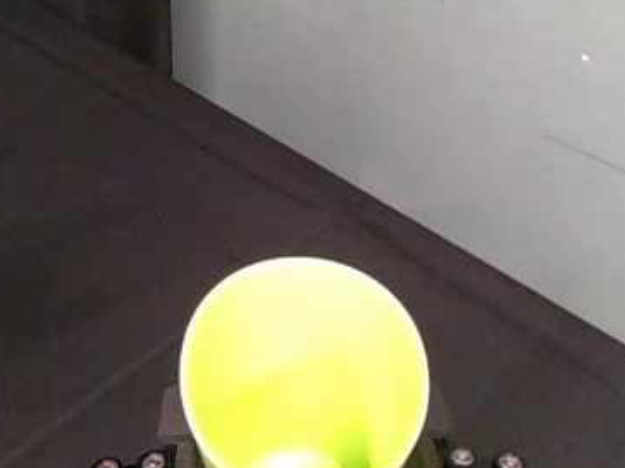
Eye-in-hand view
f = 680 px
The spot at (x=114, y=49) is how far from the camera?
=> 25.3 inches
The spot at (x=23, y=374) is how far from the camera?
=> 14.3 inches
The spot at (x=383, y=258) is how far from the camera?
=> 18.1 inches
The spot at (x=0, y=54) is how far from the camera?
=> 24.4 inches
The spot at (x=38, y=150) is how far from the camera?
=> 20.2 inches
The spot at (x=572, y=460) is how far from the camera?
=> 14.3 inches
